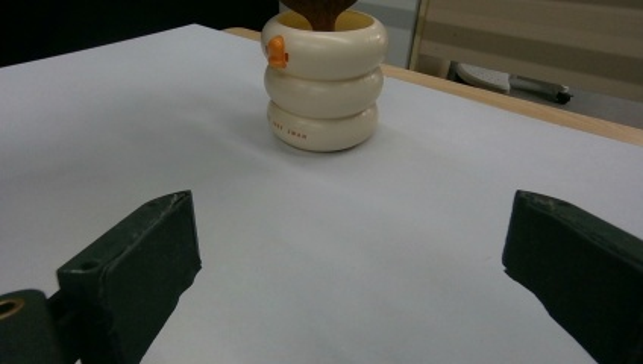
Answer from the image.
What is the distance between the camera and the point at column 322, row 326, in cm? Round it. about 17 cm
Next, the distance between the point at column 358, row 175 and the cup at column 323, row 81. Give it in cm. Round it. about 8 cm
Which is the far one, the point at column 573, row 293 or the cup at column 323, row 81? the cup at column 323, row 81
